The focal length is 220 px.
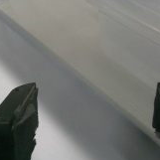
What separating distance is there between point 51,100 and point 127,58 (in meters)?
0.076

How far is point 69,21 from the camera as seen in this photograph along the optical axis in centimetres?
22.9

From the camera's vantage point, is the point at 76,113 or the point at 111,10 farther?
the point at 76,113

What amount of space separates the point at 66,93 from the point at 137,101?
64mm

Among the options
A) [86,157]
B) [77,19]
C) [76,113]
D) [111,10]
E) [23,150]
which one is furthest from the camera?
[77,19]

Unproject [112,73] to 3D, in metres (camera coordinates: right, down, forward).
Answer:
(0.028, -0.006, 0.184)

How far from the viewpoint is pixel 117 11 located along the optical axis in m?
0.133

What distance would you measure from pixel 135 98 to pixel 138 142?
33 millimetres

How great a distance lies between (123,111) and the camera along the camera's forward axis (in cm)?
16.5

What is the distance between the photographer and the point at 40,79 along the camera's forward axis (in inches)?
8.20

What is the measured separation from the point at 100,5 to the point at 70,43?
7.3 centimetres

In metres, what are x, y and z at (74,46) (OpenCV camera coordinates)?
(-0.006, -0.032, 0.207)

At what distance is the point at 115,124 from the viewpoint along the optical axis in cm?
17.3

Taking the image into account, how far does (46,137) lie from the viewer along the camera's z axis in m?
0.173

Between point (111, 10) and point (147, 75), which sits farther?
point (147, 75)

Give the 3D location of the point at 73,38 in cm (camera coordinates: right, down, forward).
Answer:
(-0.7, -4.1, 21.4)

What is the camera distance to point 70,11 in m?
0.239

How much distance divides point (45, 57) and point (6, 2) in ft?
0.324

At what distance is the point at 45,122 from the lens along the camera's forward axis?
0.181 metres

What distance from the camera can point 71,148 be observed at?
0.545ft

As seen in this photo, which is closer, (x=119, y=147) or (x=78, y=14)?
(x=119, y=147)

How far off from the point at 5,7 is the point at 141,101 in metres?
0.195

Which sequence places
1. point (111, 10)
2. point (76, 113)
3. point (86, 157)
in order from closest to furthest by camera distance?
1. point (111, 10)
2. point (86, 157)
3. point (76, 113)
